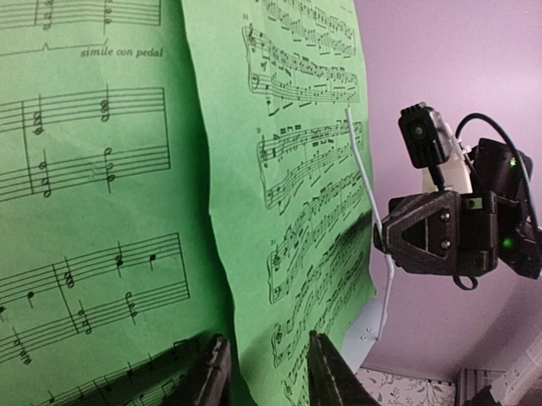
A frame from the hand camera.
Prompt: How far does the surface at <85, 334> lie from the point of view of this shot? In inches, please.
Response: 2.7

Prompt: Estimate the distance from the camera to the surface at <91, 149>. In inches, please.
Response: 2.6

Prompt: the depth at the surface at <52, 28>? In inches, please.
Response: 2.0

Prompt: i need the depth for the surface at <494, 218>
In inches, please.
Response: 6.9

